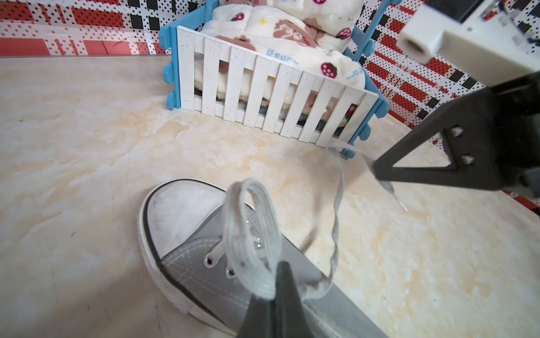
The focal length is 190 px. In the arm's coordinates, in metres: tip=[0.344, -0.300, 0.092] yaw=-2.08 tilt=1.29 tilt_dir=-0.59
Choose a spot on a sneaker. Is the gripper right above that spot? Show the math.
Sneaker: pixel (199, 265)
Where the gripper would land: (245, 313)
Offset right in the picture ≈ -0.039 m
Offset up in the picture ≈ 0.016 m
Picture right, in the arm's axes = (cos(yaw), sin(yaw)) = (cos(-2.08), sin(-2.08)) = (-0.487, -0.873)
Picture up, in the arm's axes = (-sin(yaw), cos(yaw)) = (0.873, -0.487)
Move = offset right * picture right + offset up * picture up = -0.039 * (-0.487, -0.873) + 0.016 * (0.873, -0.487) = (0.033, 0.026) m
Target = tip + move = (0.344, -0.300) + (0.033, 0.026) = (0.377, -0.274) m
Length of the move = sqrt(0.033^2 + 0.026^2) = 0.042 m
Lined up (within 0.02 m)? 0.042 >= 0.02, so no
